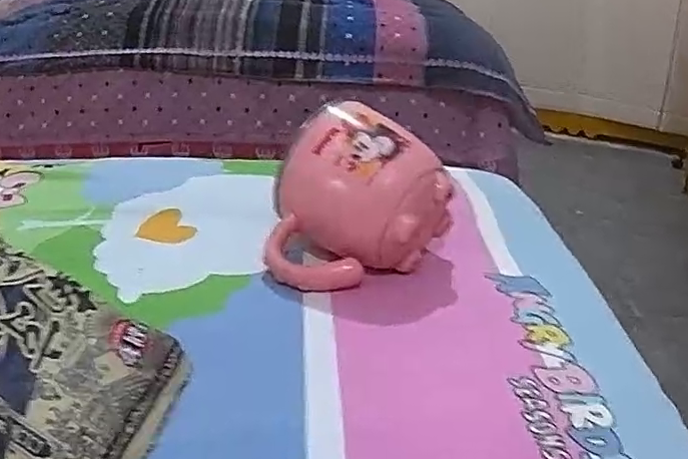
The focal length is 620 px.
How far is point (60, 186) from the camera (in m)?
0.38
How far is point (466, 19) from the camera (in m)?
1.08
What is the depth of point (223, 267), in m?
0.32
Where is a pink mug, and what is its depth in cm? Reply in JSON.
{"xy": [363, 186], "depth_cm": 28.8}
